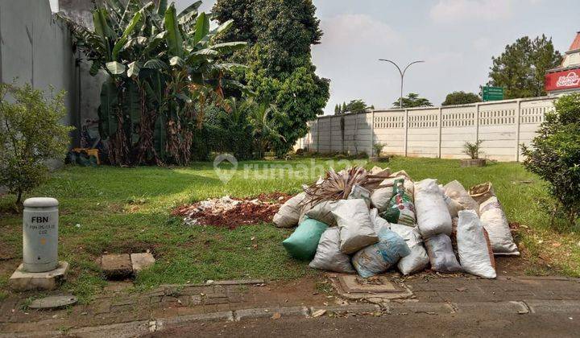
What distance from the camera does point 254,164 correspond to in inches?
744

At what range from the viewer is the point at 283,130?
2327 centimetres

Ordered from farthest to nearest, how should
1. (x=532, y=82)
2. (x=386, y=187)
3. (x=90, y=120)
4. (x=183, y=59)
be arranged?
(x=532, y=82)
(x=90, y=120)
(x=183, y=59)
(x=386, y=187)

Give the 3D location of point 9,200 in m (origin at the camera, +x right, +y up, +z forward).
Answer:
(-4.42, -0.50, 7.10)

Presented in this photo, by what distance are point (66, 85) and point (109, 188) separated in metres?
7.39

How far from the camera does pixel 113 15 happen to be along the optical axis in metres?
16.4

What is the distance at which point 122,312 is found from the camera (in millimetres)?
3648

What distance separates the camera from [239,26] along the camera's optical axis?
26.9m

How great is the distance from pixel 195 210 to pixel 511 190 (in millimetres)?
5927

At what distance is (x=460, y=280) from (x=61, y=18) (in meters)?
14.5

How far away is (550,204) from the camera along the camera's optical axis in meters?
6.16

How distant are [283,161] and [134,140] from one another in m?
7.42

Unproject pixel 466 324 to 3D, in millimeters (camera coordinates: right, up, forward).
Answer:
(1418, -1256, 3637)

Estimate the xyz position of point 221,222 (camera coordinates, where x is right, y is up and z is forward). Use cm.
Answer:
(-96, -75, 636)

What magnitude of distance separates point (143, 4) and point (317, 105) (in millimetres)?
9838

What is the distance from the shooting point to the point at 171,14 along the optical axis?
13.6 metres

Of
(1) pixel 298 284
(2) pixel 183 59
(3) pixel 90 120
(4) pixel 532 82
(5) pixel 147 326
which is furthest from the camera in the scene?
(4) pixel 532 82

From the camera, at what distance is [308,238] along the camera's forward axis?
4949 millimetres

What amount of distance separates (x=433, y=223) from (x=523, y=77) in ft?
148

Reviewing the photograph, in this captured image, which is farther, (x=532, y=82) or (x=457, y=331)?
(x=532, y=82)

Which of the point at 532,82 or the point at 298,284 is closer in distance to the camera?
the point at 298,284

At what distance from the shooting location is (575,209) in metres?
5.89

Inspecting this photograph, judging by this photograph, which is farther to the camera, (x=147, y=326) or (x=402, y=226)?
(x=402, y=226)
